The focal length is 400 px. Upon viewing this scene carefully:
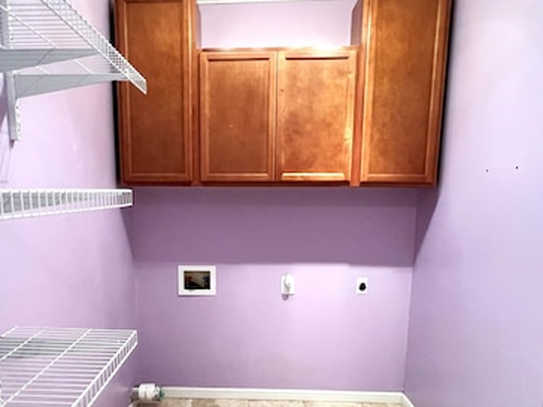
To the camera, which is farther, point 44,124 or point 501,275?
point 501,275

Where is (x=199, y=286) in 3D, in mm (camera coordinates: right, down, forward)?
(-474, 545, 2469)

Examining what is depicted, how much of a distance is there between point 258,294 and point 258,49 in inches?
55.2

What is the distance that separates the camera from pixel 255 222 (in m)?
2.47

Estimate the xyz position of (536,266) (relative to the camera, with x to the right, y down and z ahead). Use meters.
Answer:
(0.92, 0.23, 1.48)

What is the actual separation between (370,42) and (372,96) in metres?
0.26

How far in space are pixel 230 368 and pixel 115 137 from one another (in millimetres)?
1592

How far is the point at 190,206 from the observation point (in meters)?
2.45

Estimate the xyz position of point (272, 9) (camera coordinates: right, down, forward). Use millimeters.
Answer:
(-17, -1082, 2448)

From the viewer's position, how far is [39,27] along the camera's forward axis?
1430 mm

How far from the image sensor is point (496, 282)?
170 centimetres

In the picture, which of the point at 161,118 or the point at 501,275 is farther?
the point at 161,118

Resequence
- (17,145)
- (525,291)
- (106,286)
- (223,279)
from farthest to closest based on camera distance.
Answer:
(223,279) > (106,286) > (525,291) > (17,145)

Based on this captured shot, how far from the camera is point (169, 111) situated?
7.04 ft

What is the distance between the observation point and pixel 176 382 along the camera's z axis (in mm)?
2454

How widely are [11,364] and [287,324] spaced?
1715 millimetres

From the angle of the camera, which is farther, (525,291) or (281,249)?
(281,249)

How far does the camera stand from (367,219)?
2522 millimetres

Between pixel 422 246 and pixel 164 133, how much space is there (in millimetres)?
1620

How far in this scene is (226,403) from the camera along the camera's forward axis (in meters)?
2.41

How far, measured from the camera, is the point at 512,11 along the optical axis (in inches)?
68.4

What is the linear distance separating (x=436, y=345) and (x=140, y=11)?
2338mm

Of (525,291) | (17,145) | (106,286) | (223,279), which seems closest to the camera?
(17,145)
